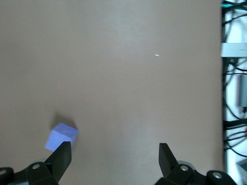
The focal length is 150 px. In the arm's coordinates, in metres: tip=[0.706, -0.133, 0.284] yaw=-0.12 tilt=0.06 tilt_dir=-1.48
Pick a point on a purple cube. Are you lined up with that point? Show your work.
Purple cube: pixel (60, 137)
Where the gripper would land: (120, 100)
Offset right in the image ≈ -0.164 m
Offset up in the image ≈ -0.087 m
Image right, in the arm's axes = (cos(yaw), sin(yaw)) = (cos(-0.12), sin(-0.12)) = (0.993, -0.120)
Image up, in the arm's axes = (-sin(yaw), cos(yaw)) = (0.120, 0.993)
Move = offset right · image right + offset up · image up = -0.164 · (0.993, -0.120) + (-0.087) · (0.120, 0.993) = (-0.173, -0.067) m
New position = tip + move = (0.706, -0.133) + (-0.173, -0.067) = (0.533, -0.200) m
Distance to move = √((-0.173)² + (-0.067)²) = 0.186 m
Lined up (within 0.02 m)? 0.186 ≥ 0.02, so no
